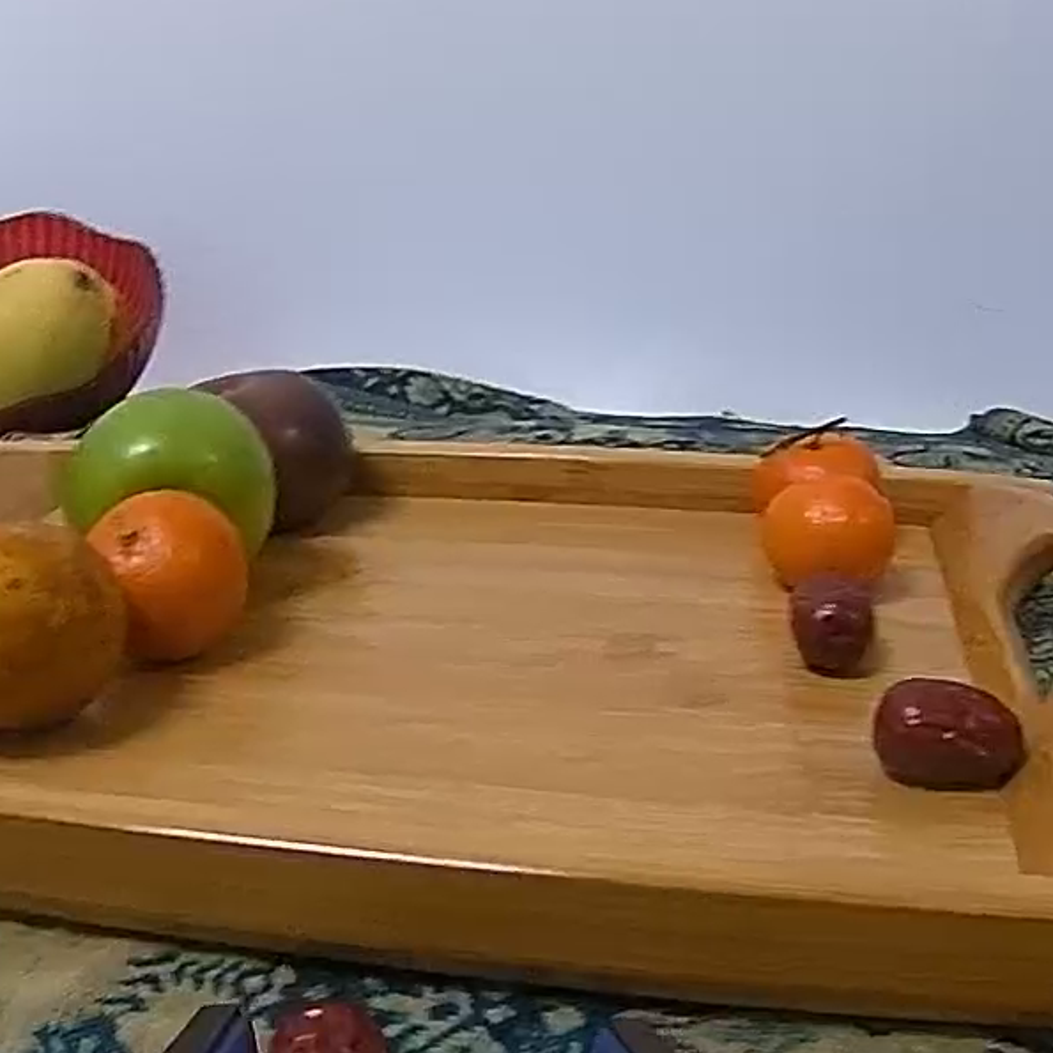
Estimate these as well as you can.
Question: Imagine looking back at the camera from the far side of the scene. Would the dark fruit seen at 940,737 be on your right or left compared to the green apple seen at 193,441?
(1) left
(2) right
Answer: (1)

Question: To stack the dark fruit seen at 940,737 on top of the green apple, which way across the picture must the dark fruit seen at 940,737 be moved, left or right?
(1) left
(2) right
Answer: (1)

